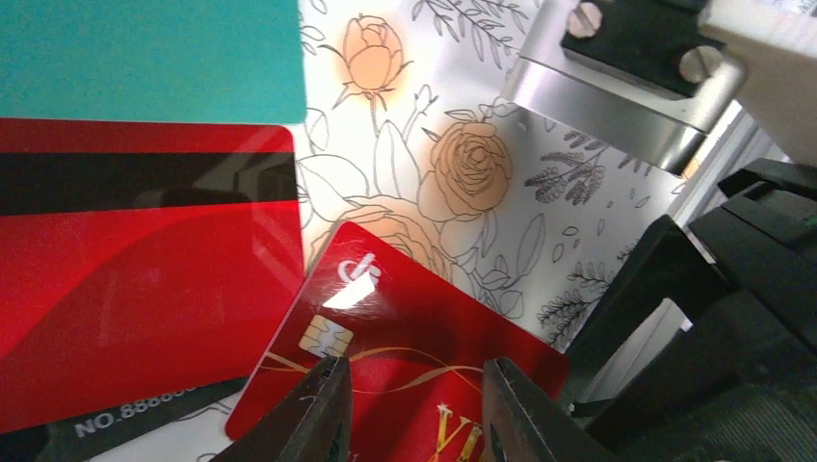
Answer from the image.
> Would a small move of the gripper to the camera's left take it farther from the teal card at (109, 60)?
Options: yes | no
no
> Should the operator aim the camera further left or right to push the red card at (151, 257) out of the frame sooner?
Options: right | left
right
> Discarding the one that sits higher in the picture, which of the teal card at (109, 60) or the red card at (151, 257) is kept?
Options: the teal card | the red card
the red card
